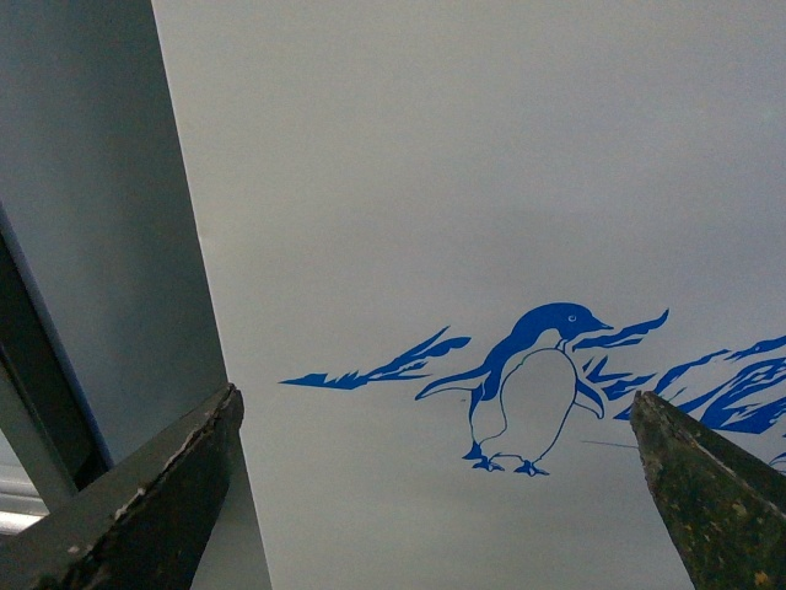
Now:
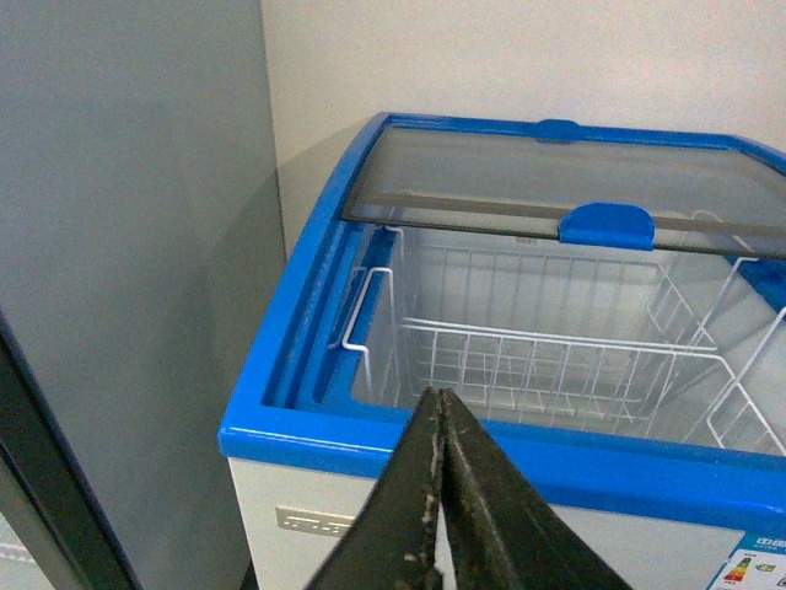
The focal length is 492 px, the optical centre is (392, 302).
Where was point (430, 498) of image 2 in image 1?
on the gripper
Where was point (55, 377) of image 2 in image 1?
[72, 332]
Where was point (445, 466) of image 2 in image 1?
on the gripper
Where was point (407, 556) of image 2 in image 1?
on the gripper
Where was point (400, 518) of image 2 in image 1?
on the gripper
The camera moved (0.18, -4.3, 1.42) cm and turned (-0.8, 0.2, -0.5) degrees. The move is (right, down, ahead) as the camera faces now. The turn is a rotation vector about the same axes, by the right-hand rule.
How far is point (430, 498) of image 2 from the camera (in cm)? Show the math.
In image 1: it moves with the camera, so can't triangulate
Estimated depth ≈ 6.9 cm
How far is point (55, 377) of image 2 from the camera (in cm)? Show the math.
In image 1: (72, 332)
Lens distortion: small
Corrected for the turn = (72, 332) rotated by (0.8, -0.2, 0.5) degrees = (70, 322)
Parallax in y = 322 - 377 = -55 px
Pixels from centre = 322 - 302 = 20 px
Depth = (focal length · move down - pixels from centre · move ahead) / parallax = (492 · (-4.3) - 20 · 1.42) / (-55) = (-2115.6 - 28.4) / (-55) = -2144 / (-55) = 39.0 cm
